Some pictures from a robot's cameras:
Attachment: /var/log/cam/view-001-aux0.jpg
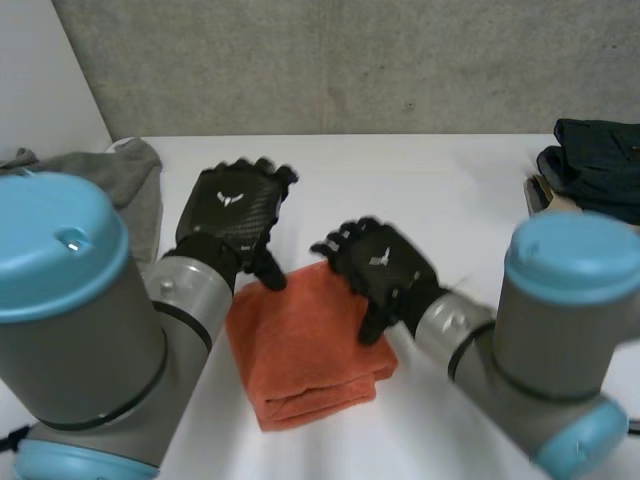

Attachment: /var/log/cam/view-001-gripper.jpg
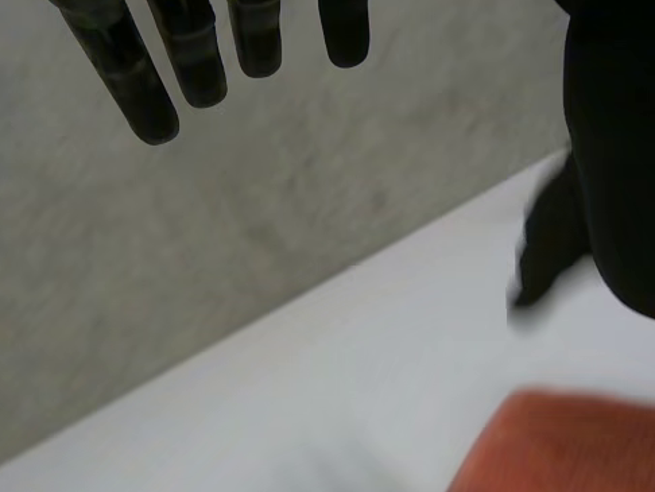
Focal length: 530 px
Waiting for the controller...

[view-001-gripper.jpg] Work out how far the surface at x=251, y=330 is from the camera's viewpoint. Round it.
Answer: 72 cm
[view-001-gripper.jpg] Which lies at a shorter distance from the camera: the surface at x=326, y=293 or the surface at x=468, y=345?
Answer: the surface at x=468, y=345
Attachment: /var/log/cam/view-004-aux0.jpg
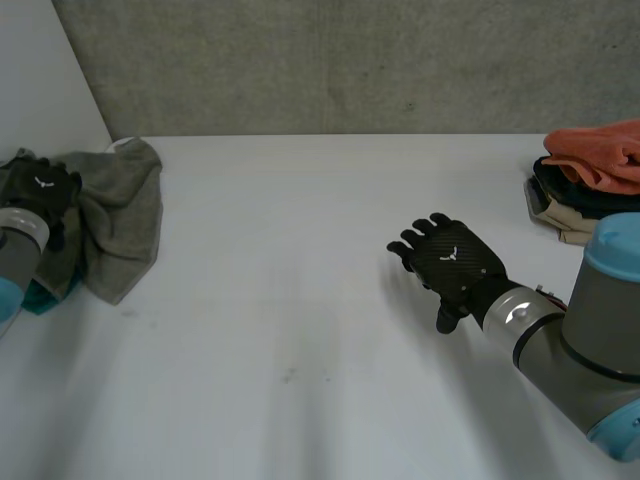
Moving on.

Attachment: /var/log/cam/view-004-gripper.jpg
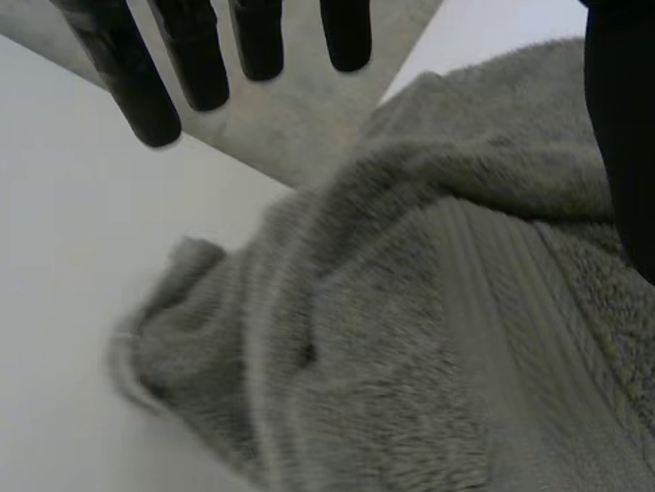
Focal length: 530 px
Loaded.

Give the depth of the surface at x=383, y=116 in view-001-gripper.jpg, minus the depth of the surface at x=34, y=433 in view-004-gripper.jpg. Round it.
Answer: 41 cm
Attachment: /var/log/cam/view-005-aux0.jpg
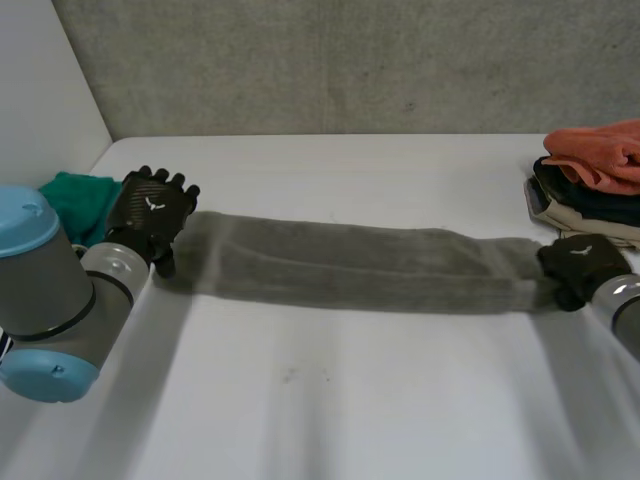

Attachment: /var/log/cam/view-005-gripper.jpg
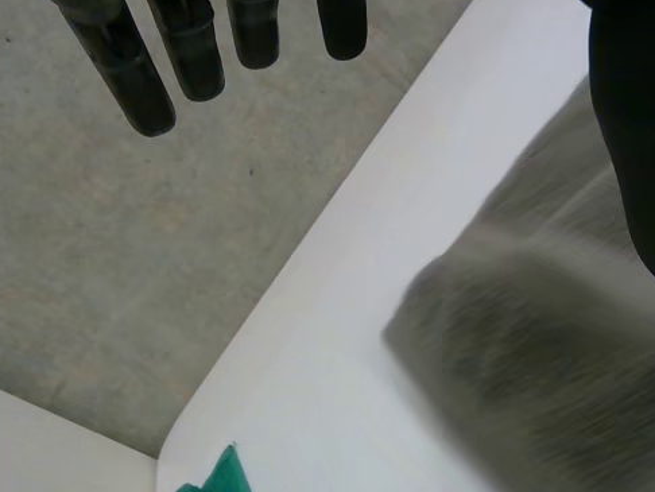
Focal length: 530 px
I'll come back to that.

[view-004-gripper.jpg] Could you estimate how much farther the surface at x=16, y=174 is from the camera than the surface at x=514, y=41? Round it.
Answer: 7 cm
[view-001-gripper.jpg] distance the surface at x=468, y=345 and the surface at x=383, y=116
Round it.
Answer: 45 cm
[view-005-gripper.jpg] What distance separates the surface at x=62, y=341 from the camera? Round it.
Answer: 62 cm
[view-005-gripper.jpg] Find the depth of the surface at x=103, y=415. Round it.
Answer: 65 cm
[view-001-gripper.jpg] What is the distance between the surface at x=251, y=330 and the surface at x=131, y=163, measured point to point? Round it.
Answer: 27 cm
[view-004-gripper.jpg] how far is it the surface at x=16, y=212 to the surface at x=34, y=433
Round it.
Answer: 17 cm
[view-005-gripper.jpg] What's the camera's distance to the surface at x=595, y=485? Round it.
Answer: 19 cm
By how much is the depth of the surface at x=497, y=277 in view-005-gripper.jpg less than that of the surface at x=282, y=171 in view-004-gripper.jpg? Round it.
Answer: 32 cm
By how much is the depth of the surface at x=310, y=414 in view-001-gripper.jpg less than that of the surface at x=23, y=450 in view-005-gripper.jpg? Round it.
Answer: 9 cm
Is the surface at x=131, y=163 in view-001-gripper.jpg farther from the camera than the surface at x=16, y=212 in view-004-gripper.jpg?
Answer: yep
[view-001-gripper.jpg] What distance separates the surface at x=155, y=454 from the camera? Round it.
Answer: 51 cm
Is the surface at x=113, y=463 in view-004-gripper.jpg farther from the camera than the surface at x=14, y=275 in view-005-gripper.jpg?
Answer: nope
